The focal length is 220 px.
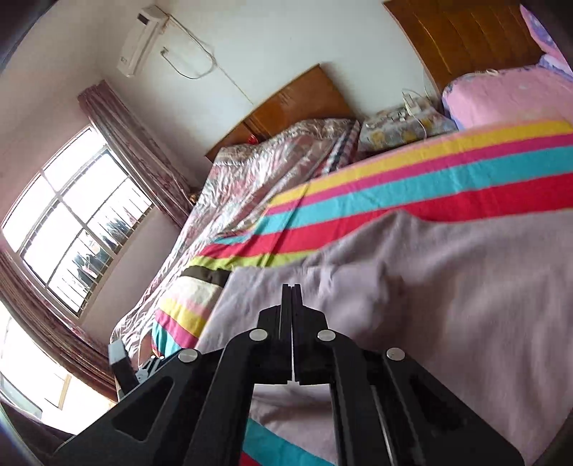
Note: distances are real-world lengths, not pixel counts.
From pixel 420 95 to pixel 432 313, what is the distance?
4.876 ft

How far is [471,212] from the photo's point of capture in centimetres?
20.7

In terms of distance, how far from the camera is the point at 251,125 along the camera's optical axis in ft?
5.552

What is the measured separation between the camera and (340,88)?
4.059ft

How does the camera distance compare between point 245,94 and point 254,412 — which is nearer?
point 254,412

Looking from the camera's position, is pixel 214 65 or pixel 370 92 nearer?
pixel 370 92

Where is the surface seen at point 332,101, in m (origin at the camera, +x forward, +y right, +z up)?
(1.303, 0.304, 0.941)

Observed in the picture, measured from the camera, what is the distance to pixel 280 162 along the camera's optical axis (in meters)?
1.260

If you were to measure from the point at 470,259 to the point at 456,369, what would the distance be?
0.111 m

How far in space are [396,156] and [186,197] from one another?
218.5cm

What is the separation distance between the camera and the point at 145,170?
6.329ft

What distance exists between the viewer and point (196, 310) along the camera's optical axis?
1.522 ft

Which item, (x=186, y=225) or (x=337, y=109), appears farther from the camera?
(x=186, y=225)

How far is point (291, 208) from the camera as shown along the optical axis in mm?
533

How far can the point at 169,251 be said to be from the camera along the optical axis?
2.196m

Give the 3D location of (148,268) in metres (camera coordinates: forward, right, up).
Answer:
(2.015, -1.501, -0.329)

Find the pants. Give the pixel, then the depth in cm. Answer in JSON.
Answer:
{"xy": [447, 304], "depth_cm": 16.3}

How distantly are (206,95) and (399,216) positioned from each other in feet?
6.710
